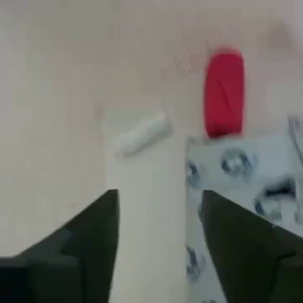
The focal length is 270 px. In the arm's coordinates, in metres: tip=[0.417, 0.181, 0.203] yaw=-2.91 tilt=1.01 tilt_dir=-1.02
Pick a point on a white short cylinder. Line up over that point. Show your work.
White short cylinder: pixel (142, 135)
Spot straight below the gripper: (240, 275)
Gap right in the image ≈ -0.083 m
Gap up in the image ≈ 0.170 m
Image right, in the arm's axes = (cos(yaw), sin(yaw)) = (cos(-2.91), sin(-2.91)) = (-0.973, -0.230)
Image up, in the arm's axes = (-sin(yaw), cos(yaw)) = (0.230, -0.973)
Move = gap right · image right + gap up · image up = -0.083 · (-0.973, -0.230) + 0.170 · (0.230, -0.973) = (0.120, -0.146) m
New position = tip + move = (0.417, 0.181) + (0.120, -0.146) = (0.537, 0.035) m
Length of the move = √(0.120² + (-0.146)²) = 0.189 m
Already lined up (within 0.02 m)? 0.189 ≥ 0.02, so no
